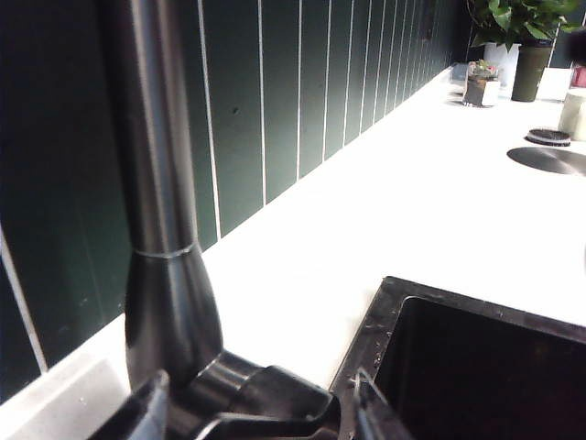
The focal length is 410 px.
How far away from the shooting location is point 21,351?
197mm

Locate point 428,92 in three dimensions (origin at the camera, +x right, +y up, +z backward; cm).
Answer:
(35.4, 35.6, -115.4)

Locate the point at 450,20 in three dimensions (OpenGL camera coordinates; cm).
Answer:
(45.5, 61.2, -127.7)

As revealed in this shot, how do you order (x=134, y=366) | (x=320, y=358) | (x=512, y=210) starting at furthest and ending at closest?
(x=512, y=210) → (x=320, y=358) → (x=134, y=366)

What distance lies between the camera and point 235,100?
32.0 centimetres

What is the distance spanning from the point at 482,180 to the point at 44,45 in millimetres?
619

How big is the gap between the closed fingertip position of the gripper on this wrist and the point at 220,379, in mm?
81

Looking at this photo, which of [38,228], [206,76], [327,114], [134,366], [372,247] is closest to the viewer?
[134,366]

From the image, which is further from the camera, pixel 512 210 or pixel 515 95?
pixel 515 95

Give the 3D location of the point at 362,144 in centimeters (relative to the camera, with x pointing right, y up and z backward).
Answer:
(9.5, 11.9, -64.4)

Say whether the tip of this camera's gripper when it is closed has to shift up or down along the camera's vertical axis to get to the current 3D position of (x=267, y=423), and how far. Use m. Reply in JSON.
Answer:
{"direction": "down", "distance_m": 0.020}

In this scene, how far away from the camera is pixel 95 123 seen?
208mm

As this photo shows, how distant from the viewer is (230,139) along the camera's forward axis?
32.3 centimetres

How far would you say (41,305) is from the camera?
201 millimetres

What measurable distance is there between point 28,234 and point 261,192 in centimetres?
22.0

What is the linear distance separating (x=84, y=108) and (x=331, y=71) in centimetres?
34.1

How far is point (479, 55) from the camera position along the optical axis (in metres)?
1.53

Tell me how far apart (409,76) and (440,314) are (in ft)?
2.23

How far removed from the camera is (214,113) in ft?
0.98

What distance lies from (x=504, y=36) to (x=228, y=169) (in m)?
1.43

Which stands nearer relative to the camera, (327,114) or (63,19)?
(63,19)

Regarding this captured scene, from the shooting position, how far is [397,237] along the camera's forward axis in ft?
1.58

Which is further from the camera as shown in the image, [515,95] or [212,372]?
[515,95]

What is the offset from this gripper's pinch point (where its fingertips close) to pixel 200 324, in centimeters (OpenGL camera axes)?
(-3.1, -0.3, -7.0)

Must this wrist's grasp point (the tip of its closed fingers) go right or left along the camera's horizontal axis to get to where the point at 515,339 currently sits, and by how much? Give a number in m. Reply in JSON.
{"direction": "right", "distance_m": 0.184}

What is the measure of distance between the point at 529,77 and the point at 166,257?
1344mm

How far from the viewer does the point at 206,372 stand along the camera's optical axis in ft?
0.56
